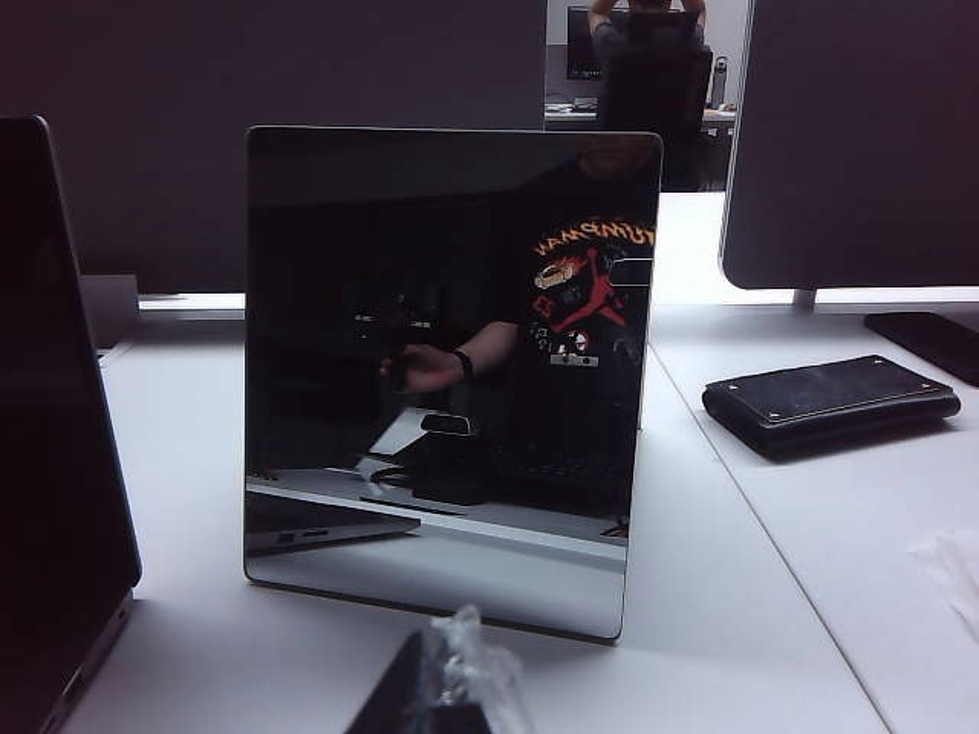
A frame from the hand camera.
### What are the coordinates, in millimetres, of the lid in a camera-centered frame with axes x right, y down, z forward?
[-185, 8, 292]

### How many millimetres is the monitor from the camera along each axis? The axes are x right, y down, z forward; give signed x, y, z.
[350, -226, 696]

